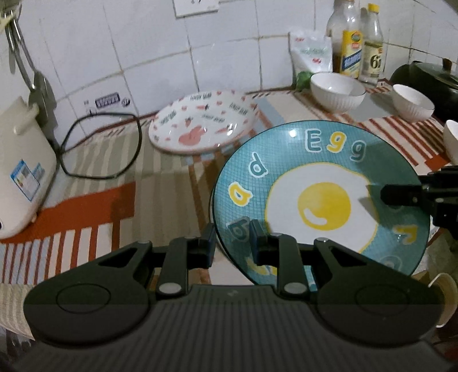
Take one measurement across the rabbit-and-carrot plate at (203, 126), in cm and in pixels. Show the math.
Actual size ~ 19.8 cm
Edge pixels: (148, 135), (257, 110)
Size in the image = sqrt((257 - 148)**2 + (135 - 110)**2) = 112 px
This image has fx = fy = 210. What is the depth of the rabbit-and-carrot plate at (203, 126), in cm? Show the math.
Distance = focal length * actual size / size in the image = 210 * 19.8 / 112 = 37.1 cm
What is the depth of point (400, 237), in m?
0.138
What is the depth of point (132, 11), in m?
0.291
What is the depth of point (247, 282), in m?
0.198
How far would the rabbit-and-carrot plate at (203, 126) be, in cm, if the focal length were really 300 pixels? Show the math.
Distance = focal length * actual size / size in the image = 300 * 19.8 / 112 = 53.0 cm
